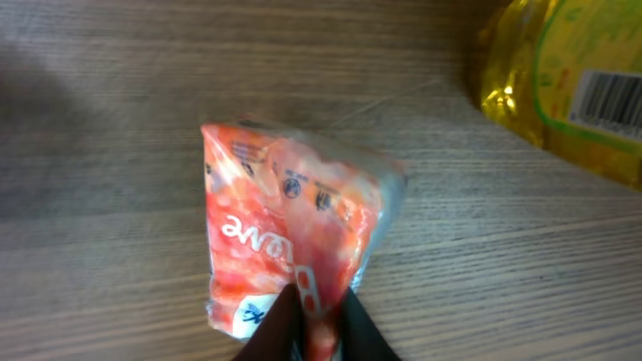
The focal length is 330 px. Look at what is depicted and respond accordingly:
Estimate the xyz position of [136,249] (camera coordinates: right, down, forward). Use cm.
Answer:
(-7.6, 2.9, 13.7)

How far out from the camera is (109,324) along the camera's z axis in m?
0.149

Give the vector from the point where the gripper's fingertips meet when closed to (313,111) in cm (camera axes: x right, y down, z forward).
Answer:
(-0.1, -6.2, 3.3)

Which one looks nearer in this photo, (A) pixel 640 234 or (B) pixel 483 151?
(B) pixel 483 151

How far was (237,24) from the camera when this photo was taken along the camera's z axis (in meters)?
0.110

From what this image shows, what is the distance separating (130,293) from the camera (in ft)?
0.475

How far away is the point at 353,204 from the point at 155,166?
8.3cm

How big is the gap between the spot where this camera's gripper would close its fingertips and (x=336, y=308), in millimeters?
20

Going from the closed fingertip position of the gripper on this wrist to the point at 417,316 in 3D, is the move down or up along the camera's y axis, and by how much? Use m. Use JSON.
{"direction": "down", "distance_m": 0.048}

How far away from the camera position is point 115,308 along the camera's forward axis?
0.146 meters

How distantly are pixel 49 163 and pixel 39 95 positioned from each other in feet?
0.080

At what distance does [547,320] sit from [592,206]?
9.5cm

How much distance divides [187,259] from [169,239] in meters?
0.013

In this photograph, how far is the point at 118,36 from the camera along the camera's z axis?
0.104 meters

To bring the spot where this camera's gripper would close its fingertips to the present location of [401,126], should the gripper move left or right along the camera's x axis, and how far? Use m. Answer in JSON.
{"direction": "right", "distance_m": 0.036}

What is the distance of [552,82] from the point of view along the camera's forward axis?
0.345 feet

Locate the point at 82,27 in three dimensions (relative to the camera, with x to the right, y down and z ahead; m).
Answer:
(-0.073, -0.048, 0.101)

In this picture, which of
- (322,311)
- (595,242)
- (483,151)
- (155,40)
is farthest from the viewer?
(595,242)

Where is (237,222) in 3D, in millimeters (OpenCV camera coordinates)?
(-25, 13, 99)

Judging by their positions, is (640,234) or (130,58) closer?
(130,58)

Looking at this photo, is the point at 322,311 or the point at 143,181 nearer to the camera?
the point at 322,311

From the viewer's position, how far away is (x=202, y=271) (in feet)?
0.486

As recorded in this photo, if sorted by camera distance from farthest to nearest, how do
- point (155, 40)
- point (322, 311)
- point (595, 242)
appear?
point (595, 242), point (155, 40), point (322, 311)

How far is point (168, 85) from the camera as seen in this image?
11.3cm

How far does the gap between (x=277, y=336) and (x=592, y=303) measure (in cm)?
27.4

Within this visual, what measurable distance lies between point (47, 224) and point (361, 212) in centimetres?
12.3

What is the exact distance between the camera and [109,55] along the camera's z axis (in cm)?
10.5
